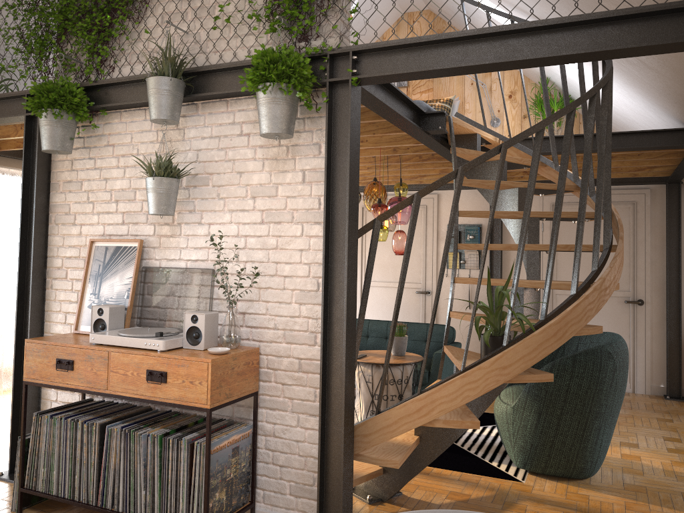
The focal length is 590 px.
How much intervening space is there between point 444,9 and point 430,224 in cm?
264

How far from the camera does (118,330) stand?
334 centimetres

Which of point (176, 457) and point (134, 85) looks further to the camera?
point (134, 85)

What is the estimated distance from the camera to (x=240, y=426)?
10.1 ft

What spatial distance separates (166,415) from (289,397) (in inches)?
28.4

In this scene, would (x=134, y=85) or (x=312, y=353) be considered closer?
(x=312, y=353)

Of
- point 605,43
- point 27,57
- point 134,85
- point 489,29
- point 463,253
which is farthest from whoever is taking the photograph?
point 463,253

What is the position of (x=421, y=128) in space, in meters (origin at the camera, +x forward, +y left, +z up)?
(4.10, -0.55, 0.71)

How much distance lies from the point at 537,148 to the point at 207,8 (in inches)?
79.9

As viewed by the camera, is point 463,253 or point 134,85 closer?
point 134,85

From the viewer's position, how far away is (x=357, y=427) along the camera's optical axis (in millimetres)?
3092

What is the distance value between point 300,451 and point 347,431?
1.09 feet

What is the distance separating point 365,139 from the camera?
4949mm

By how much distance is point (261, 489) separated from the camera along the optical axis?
3.17 metres

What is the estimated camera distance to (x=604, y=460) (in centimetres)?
436

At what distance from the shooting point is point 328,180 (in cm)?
302

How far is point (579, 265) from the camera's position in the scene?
3.19 metres

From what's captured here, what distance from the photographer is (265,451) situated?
10.4 feet

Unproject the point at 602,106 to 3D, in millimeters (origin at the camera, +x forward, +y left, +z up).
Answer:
(3501, -1539, 738)

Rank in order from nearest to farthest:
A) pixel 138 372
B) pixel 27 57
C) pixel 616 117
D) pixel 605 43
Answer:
1. pixel 605 43
2. pixel 138 372
3. pixel 27 57
4. pixel 616 117

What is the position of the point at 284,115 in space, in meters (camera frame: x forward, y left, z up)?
(2.96, 0.29, 0.58)

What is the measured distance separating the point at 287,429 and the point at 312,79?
6.01 ft

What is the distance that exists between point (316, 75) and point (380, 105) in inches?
20.5
